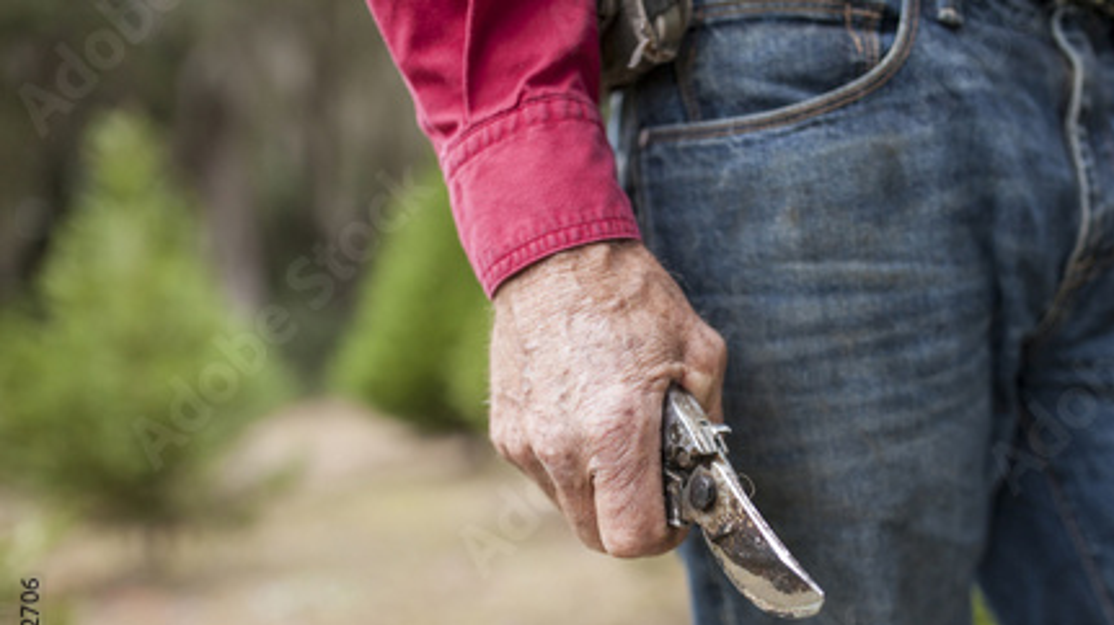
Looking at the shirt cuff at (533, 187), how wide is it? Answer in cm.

9.5

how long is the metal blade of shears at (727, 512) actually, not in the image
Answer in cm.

13.2

